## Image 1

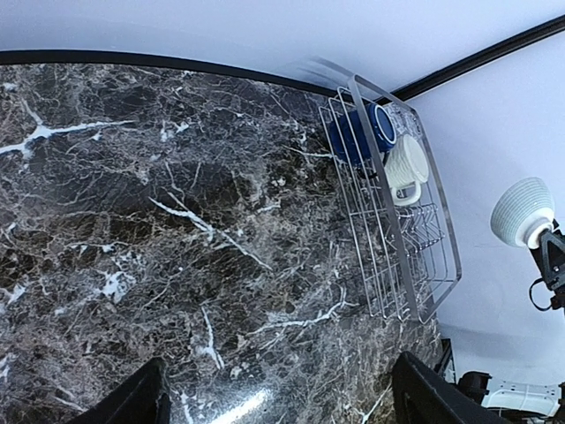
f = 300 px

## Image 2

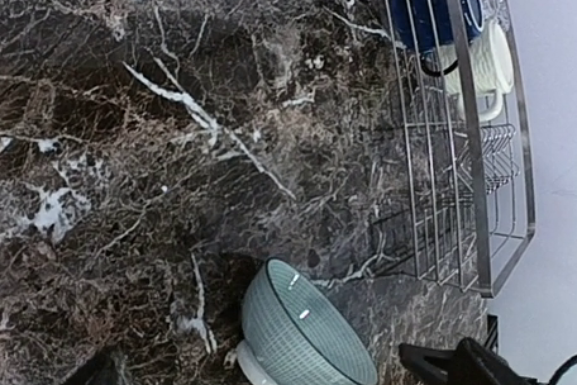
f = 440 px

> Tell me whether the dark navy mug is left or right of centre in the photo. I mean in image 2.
Right
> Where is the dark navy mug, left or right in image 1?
Right
